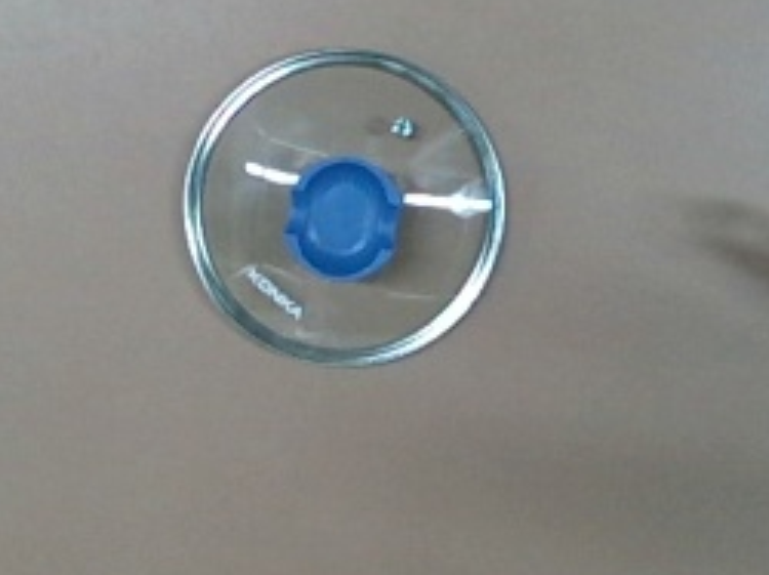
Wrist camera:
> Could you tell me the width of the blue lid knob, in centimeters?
5.4cm
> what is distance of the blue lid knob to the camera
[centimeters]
59.6cm
